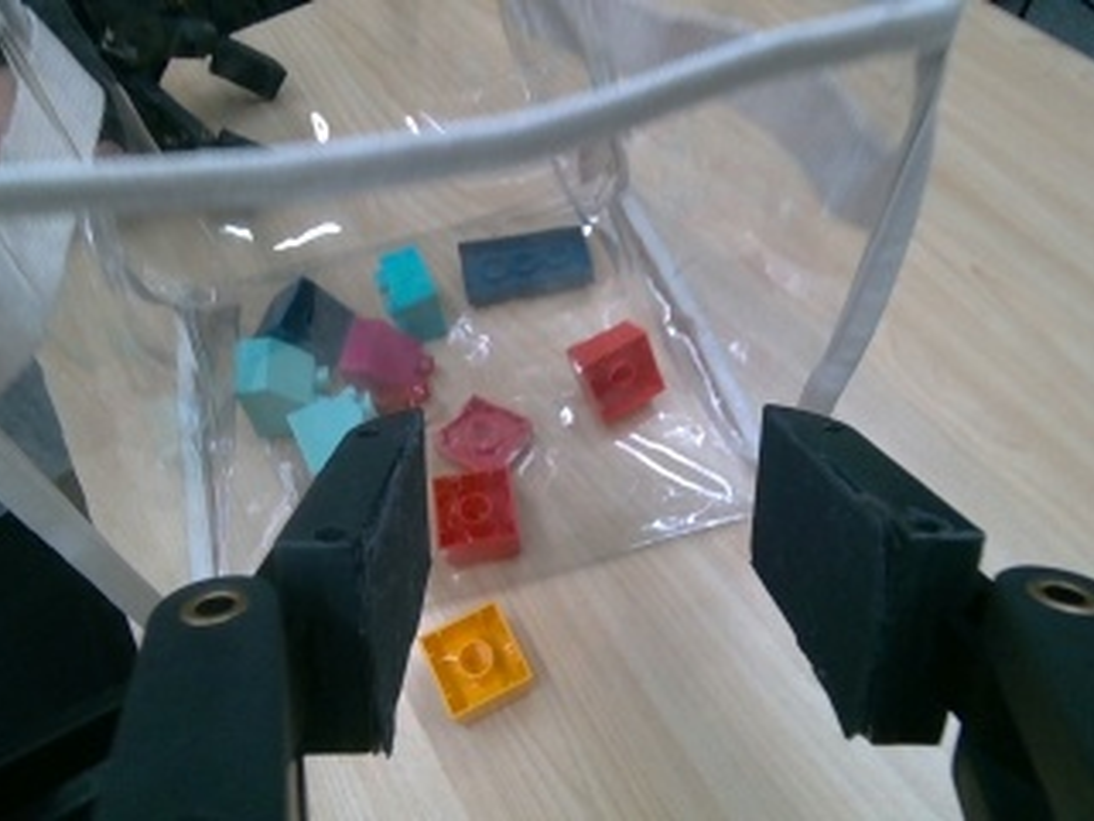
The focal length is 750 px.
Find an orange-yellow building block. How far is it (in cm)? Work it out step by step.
Position in the image: (470, 648)
Opposite edges: (437, 682), (514, 644)
Size in pixels = √((514 − 437)² + (682 − 644)²) = 86 px
Real size ≈ 3.0 cm
Distance = focal length × real size ÷ size in pixels = 750 × 3.0 ÷ 86 = 26.2 cm
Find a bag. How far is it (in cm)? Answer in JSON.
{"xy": [617, 169], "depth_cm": 41.1}
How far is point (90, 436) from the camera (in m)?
0.345
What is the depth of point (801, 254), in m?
0.377
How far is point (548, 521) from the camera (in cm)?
31.1
